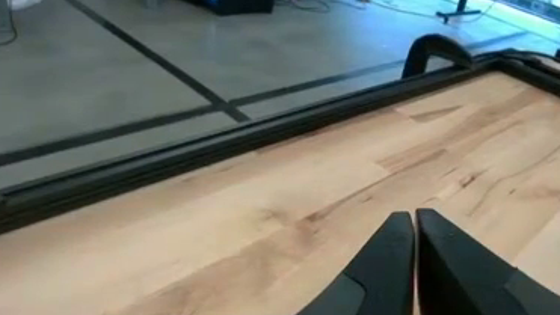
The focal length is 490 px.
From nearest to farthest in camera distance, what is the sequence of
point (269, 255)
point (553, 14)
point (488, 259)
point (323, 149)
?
point (488, 259)
point (269, 255)
point (323, 149)
point (553, 14)

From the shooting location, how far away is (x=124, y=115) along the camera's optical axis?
2.128 metres

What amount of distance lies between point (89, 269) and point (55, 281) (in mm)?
18

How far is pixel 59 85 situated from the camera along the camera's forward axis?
2.287 meters

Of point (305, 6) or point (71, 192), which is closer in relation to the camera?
point (71, 192)

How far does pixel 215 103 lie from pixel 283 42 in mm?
991

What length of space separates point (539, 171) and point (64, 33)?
108.11 inches

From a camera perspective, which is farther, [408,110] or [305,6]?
[305,6]

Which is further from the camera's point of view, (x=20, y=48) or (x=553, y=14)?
(x=553, y=14)

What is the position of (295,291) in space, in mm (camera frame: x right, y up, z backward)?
(11, -85, -315)

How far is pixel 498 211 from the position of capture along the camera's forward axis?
413 mm

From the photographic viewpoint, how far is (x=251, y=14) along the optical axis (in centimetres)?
352.4

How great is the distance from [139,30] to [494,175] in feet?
9.144

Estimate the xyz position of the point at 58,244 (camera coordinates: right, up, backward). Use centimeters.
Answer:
(-13.4, -5.4, -33.0)

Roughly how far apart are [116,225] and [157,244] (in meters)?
0.033

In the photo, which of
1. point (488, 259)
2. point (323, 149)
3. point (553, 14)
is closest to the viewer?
point (488, 259)

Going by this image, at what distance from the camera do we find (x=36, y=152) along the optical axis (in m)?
1.848

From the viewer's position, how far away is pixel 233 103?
2.345 meters

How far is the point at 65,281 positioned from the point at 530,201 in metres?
0.382

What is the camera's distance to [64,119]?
2.049m

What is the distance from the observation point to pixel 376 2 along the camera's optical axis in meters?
4.179

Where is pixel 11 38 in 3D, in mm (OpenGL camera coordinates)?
(-1289, 587, -2624)

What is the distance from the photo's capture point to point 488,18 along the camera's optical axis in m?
3.898
